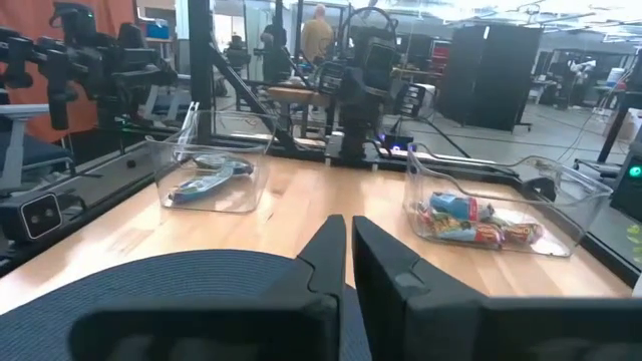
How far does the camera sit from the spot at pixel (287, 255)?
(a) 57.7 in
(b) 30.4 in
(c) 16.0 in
(c)
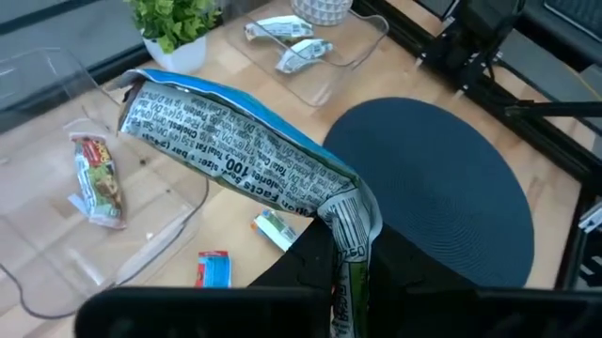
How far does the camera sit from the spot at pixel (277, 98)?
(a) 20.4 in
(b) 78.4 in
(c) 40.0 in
(a)
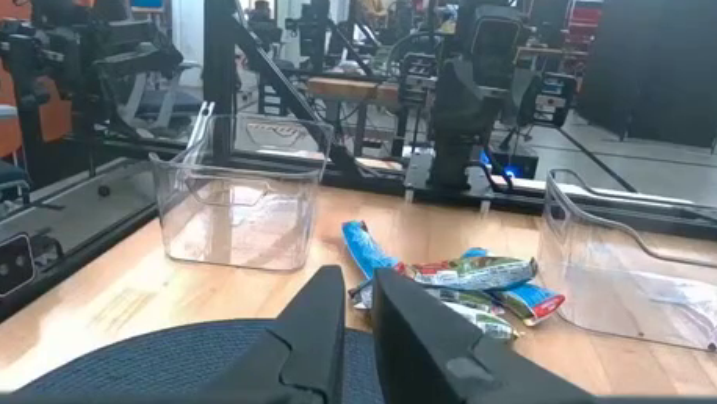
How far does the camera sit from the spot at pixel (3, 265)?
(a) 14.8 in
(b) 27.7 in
(a)
